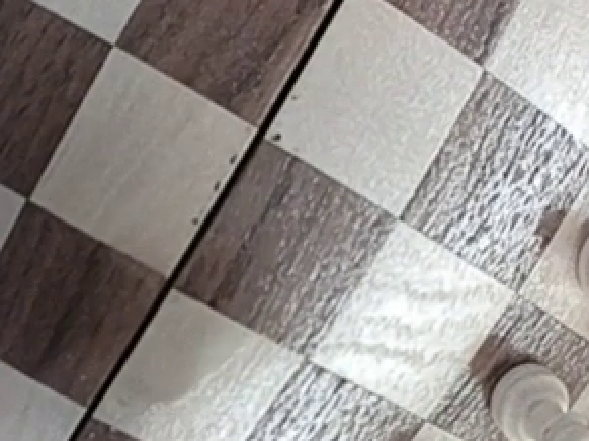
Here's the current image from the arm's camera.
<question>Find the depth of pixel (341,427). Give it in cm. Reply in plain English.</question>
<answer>The distance between the camera and pixel (341,427) comes out to 13.2 centimeters.</answer>
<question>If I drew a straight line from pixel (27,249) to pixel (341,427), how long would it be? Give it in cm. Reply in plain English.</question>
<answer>The estimated distance from pixel (341,427) to pixel (27,249) is 6.9 centimeters.</answer>
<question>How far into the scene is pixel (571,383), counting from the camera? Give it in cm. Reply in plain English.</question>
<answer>Pixel (571,383) is at a depth of 13.9 centimeters.</answer>
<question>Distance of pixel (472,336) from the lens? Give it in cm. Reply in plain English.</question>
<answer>The depth of pixel (472,336) is 13.2 centimeters.</answer>
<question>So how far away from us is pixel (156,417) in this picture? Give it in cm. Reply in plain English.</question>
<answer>The picture puts pixel (156,417) at a depth of 12.6 centimeters.</answer>
